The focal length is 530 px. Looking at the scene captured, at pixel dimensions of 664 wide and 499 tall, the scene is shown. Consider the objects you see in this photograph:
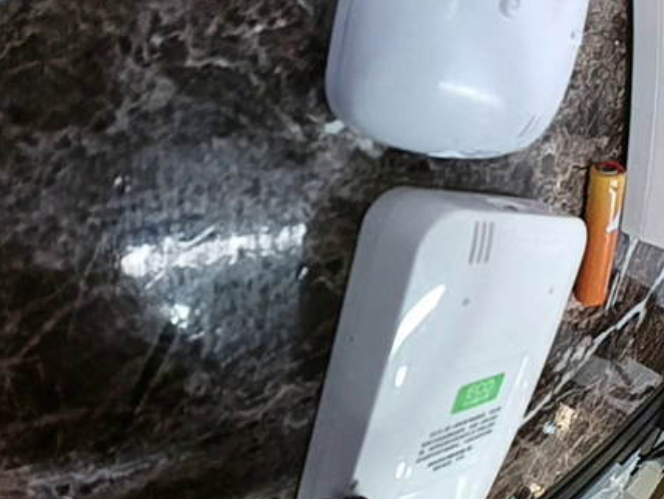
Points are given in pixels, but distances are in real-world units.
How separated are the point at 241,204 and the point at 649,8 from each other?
0.381 feet

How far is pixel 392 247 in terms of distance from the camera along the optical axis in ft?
0.262

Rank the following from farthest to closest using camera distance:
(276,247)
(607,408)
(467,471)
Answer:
1. (607,408)
2. (467,471)
3. (276,247)

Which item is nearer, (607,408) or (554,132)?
(554,132)

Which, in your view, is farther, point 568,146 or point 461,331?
point 568,146

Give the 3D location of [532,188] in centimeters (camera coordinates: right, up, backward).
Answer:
(4.6, 1.4, -11.7)

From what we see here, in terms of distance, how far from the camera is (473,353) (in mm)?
95

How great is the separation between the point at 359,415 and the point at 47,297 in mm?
53

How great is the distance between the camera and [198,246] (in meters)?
0.072

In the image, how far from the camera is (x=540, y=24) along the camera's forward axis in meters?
0.064

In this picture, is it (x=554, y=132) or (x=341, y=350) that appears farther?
(x=554, y=132)

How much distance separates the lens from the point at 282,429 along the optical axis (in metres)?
0.096

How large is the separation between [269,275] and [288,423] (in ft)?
0.106

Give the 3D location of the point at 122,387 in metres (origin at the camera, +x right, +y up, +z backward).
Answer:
(-0.031, -0.020, -0.073)

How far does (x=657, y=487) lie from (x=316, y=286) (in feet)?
2.723

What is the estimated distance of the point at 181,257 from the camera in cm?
7.1

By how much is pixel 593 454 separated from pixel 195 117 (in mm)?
296

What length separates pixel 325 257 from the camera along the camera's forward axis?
8.7cm

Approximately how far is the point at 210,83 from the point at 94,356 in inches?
1.58

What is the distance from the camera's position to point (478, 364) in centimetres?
9.7

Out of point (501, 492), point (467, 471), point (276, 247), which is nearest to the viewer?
point (276, 247)

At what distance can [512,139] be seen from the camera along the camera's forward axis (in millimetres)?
76

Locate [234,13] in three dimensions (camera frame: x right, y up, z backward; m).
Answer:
(-0.012, 0.030, -0.062)
